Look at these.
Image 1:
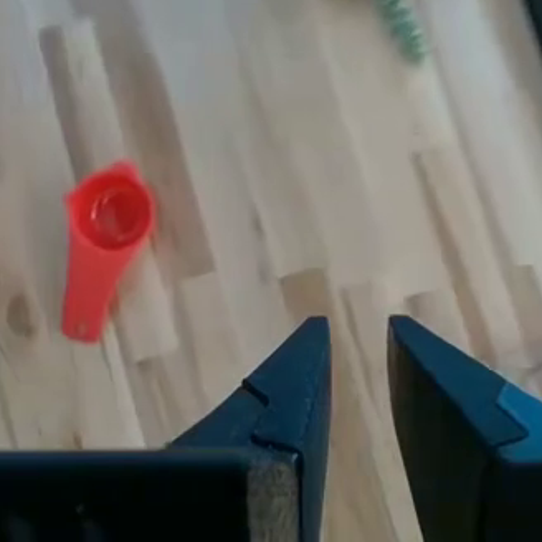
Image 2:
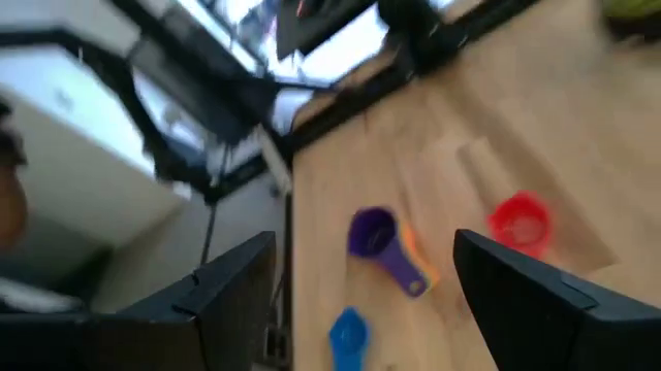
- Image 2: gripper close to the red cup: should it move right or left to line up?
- right
